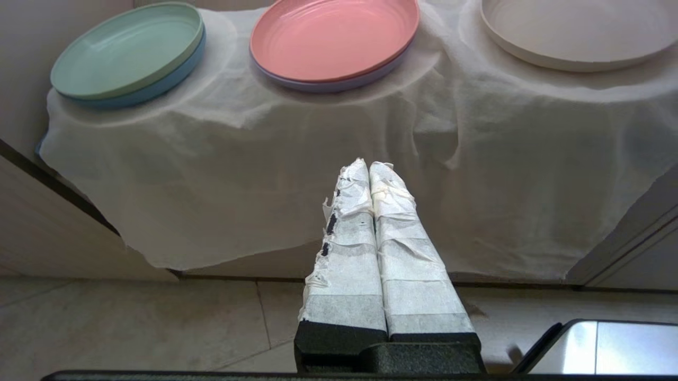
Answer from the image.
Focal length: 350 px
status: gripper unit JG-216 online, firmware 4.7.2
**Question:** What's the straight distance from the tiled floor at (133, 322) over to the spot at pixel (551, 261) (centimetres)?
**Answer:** 86.3

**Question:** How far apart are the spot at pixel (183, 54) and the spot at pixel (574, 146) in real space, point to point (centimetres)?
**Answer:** 44.1

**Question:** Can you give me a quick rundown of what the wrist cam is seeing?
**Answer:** Several round, shallow plates or trays in soft colours sit on a surface draped with a thin white cloth. The gripper's two fingers, wrapped in worn white tape, point toward it from the bottom of the frame. A pale floor shows below the hanging cloth.

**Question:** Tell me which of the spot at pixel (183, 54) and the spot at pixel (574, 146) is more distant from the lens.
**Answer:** spot at pixel (183, 54)

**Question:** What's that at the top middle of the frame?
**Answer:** A pink round plate or tray, stacked on a purplish one.

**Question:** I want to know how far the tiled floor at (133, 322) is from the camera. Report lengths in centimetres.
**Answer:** 79.7

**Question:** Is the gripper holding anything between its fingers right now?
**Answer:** No, the fingers are closed with nothing held between them.

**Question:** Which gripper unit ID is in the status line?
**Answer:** JG-216

